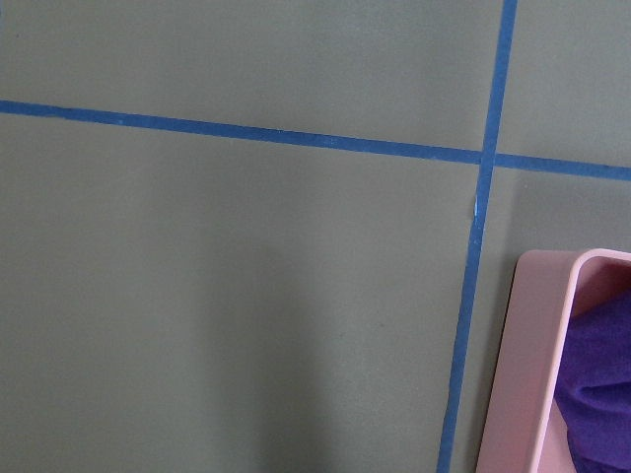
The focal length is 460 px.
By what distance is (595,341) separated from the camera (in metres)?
0.312

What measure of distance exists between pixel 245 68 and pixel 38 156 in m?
0.182

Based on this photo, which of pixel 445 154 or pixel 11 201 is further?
pixel 11 201

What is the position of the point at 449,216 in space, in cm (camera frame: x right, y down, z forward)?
(10.3, -1.5, 35.3)

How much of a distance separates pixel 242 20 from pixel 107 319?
0.263 metres

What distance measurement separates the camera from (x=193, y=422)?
377mm

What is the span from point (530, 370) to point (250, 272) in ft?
0.692

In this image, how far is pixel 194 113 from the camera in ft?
1.179

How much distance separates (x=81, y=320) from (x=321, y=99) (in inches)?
10.49

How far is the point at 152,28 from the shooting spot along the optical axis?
0.357 meters

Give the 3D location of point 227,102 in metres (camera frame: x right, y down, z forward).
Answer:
(-0.070, -0.104, 0.357)

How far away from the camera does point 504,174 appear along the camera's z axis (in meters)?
0.349

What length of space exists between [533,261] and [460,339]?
3.36 inches

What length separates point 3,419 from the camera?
38.7 cm

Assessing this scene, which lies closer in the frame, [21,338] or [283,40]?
[283,40]

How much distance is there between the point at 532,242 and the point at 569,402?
11.8 cm

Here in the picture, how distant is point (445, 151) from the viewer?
0.350m

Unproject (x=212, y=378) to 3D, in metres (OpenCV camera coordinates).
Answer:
(-0.085, 0.118, 0.374)

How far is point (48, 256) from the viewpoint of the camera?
374mm

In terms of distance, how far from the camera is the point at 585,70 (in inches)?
13.40
